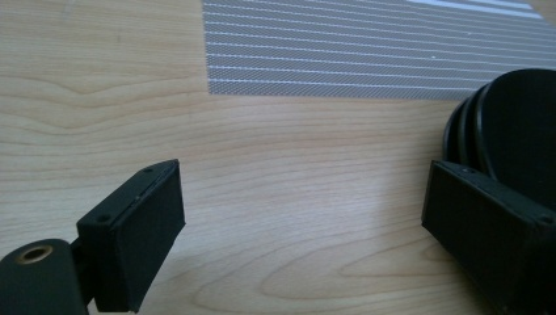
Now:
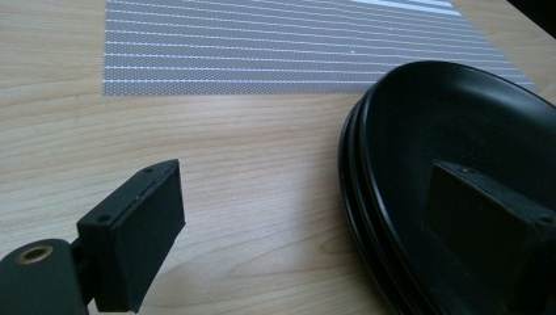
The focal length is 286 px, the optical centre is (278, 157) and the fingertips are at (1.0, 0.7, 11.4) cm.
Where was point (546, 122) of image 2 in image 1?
out of view
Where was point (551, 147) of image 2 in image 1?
out of view
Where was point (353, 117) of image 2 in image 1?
[459, 121]
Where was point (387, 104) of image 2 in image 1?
[493, 112]
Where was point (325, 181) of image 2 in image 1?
[421, 187]
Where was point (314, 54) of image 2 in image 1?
[396, 58]
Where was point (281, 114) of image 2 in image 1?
[371, 118]
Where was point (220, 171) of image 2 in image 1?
[321, 171]
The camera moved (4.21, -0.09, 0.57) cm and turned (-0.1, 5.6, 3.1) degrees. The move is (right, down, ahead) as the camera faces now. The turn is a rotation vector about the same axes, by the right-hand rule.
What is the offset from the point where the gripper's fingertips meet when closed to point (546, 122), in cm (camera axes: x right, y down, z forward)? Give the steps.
Match in image 1: out of view, so can't triangulate
Depth by eye ≈ 21.1 cm
Right of the camera ≈ 20.0 cm
Down from the camera ≈ -2.6 cm
From the fingertips = (right, down, depth) − fingertips = (20.0, -2.6, 21.1) − (1.0, 0.7, 11.4) = (19.0, -3.3, 9.7) cm
Between the fingers? no
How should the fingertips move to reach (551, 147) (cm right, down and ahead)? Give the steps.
Match in image 1: out of view, so can't triangulate
Depth by eye ≈ 20.8 cm
Right of the camera ≈ 20.1 cm
Down from the camera ≈ -0.7 cm
From the fingertips = (right, down, depth) − fingertips = (20.1, -0.7, 20.8) − (1.0, 0.7, 11.4) = (19.1, -1.4, 9.4) cm
Between the fingers? no
